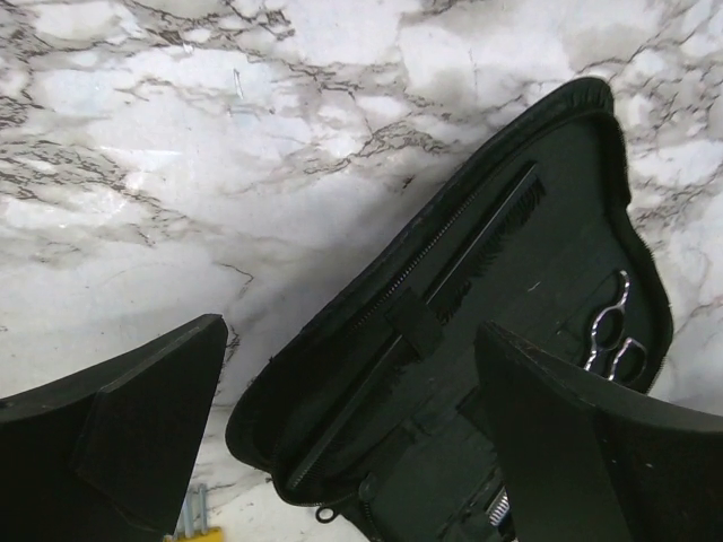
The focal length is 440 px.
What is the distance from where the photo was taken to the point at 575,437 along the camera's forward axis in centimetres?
7.7

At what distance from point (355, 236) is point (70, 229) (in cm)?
11.3

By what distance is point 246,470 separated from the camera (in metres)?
0.201

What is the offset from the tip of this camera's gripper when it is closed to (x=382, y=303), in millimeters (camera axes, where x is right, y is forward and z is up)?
(14, 30, 8)

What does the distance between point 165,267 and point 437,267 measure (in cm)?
11.1

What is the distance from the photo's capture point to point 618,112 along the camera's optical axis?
239mm

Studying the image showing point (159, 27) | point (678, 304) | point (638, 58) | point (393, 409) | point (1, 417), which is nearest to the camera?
point (1, 417)

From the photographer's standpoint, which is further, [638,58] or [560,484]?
[638,58]

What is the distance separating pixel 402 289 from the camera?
179 millimetres

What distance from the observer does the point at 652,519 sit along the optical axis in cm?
6.0

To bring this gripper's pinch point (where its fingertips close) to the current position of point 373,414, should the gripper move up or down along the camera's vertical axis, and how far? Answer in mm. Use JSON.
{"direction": "down", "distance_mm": 43}

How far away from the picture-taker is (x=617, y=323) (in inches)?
9.75

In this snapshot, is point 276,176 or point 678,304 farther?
point 678,304

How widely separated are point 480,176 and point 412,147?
46mm

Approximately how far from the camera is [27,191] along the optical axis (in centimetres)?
16.0

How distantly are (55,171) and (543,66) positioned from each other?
0.223m

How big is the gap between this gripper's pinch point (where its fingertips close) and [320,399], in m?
0.046

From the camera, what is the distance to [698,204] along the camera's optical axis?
10.52 inches

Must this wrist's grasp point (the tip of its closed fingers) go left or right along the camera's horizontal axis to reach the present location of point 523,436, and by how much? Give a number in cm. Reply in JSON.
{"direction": "right", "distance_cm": 4.3}

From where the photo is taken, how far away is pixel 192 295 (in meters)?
0.183

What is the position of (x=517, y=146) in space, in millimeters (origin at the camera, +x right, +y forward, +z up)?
(61, 174, 52)

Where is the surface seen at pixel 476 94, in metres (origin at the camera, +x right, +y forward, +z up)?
(0.053, 0.211, 0.087)

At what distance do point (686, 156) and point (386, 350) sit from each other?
220 mm

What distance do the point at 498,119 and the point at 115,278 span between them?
0.613 ft

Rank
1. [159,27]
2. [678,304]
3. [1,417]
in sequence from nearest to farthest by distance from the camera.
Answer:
[1,417]
[159,27]
[678,304]

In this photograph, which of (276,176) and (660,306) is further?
(660,306)

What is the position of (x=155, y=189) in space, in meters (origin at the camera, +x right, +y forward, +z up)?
(-0.083, 0.174, 0.034)
